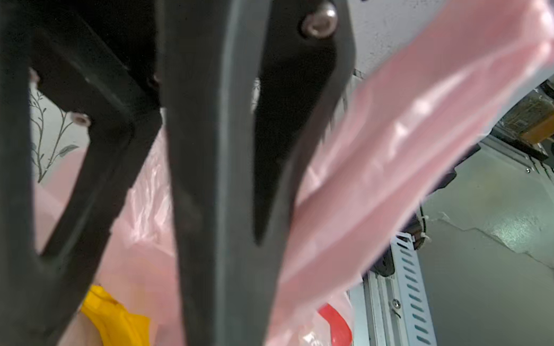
Tell me which of the spot at (x=485, y=169) and the spot at (x=49, y=36) sits nearer to the lens.
Answer:
the spot at (x=49, y=36)
From where this photo was taken, how far away is the spot at (x=81, y=53)?
Answer:
~7.4 centimeters
How far away does the spot at (x=503, y=185) sit from the point where this was shot?
Answer:
~74.8 centimeters
I'm wondering how far the spot at (x=81, y=53) is from the spot at (x=503, y=185).
Answer:
~79.9 centimeters
Is the spot at (x=388, y=316) nearer the camera than the spot at (x=524, y=269), or is it the reverse?
Answer:
the spot at (x=388, y=316)
distance camera the spot at (x=494, y=263)
Answer:
~59.8 centimeters
Roughly how far is the spot at (x=485, y=169) from the spot at (x=524, y=269) in the actual scene?
Answer:
~18.4 centimeters
